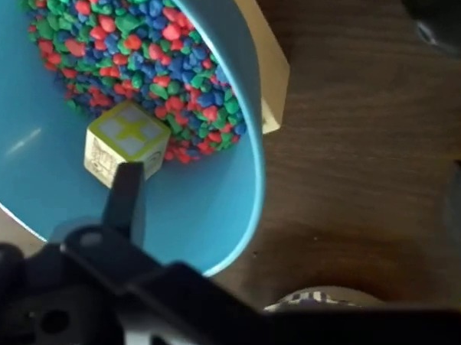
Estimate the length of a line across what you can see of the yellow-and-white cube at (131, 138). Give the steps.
Real span: about 4.0 cm
Edges: (94, 176), (153, 117)
Apparent span = sqrt((153 - 94)^2 + (176 - 117)^2) = 83 px
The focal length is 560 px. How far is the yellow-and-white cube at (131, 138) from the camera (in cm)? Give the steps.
Depth = focal length * real span / apparent span = 560 * 4.0 / 83 = 27.0 cm
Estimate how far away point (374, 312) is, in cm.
9.5
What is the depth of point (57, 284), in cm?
11.1
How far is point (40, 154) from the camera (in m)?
0.287
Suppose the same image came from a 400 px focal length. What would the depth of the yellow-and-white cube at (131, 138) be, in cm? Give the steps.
Depth = focal length * real span / apparent span = 400 * 4.0 / 83 = 19.3 cm
